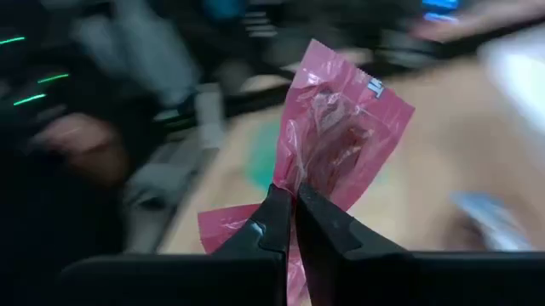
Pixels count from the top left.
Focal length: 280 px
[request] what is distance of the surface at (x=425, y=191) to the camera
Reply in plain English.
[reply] Relative to the camera, the surface at (x=425, y=191) sits at a depth of 34.4 centimetres.
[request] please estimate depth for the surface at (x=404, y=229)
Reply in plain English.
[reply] Measured from the camera, the surface at (x=404, y=229) is 32.0 centimetres away.
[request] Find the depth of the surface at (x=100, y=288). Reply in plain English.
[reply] From the lens, the surface at (x=100, y=288) is about 3.6 centimetres away.
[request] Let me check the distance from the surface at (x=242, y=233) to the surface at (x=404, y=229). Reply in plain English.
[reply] A straight line from the surface at (x=242, y=233) to the surface at (x=404, y=229) would be 30.8 centimetres long.
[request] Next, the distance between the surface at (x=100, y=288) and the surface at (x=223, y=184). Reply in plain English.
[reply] A straight line from the surface at (x=100, y=288) to the surface at (x=223, y=184) would be 51.0 centimetres long.
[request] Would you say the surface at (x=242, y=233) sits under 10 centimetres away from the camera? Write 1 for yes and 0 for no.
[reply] 1
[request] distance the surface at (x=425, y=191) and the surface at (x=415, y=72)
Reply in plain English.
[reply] Straight-line distance, the surface at (x=425, y=191) to the surface at (x=415, y=72): 29.1 centimetres.
